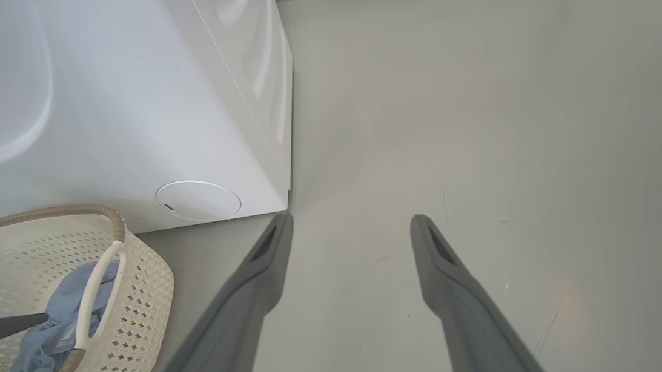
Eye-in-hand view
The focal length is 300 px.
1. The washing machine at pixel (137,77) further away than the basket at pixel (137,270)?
No
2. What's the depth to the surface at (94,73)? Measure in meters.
Estimated at 0.224 meters.
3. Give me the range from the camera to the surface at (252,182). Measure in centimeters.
Somewhere near 35.8 centimeters.
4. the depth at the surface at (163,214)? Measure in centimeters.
The surface at (163,214) sits about 40.6 centimeters away.
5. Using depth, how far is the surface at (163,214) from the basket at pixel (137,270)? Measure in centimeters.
Straight line: 9.0 centimeters.
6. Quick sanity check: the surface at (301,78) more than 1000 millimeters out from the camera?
No
